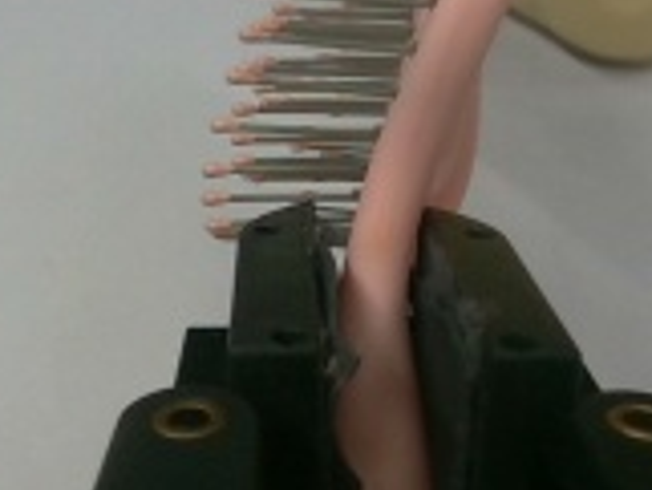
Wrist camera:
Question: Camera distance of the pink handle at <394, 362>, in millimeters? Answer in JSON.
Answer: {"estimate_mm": 90}

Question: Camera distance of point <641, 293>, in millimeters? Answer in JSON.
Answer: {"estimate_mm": 211}

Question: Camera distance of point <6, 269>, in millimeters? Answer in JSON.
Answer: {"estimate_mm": 235}

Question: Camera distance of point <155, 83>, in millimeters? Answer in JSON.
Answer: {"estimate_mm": 271}

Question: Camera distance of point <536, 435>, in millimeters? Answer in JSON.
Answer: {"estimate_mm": 74}

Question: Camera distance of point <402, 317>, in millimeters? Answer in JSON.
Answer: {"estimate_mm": 93}

